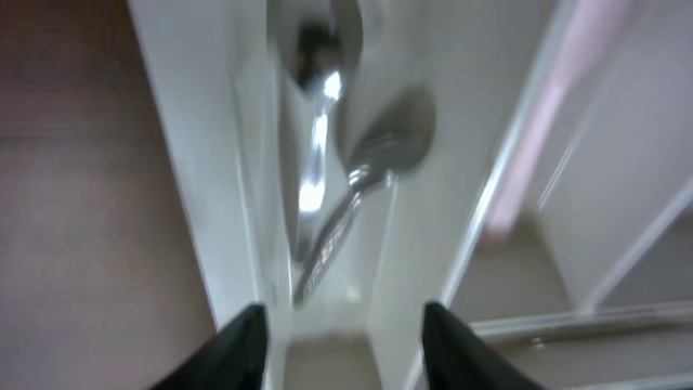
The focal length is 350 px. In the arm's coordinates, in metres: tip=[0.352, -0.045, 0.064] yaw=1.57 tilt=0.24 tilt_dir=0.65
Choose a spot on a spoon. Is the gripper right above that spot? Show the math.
Spoon: at (391, 151)
Where the gripper would land: (322, 174)
Error right in the image ≈ 0.029 m
Error up in the image ≈ 0.011 m
Image right, in the arm's axes = (cos(yaw), sin(yaw)) = (cos(1.57), sin(1.57)) = (0.001, 1.000)
Image up, in the arm's axes = (-sin(yaw), cos(yaw)) = (-1.000, 0.001)
Move = error right * image right + error up * image up = 0.029 * (0.001, 1.000) + 0.011 * (-1.000, 0.001) = (-0.011, 0.029) m
Target = tip + move = (0.352, -0.045) + (-0.011, 0.029) = (0.341, -0.016) m
Distance to move = sqrt((-0.011)^2 + 0.029^2) = 0.031 m
Lined up (within 0.02 m)? 0.031 >= 0.02, so no
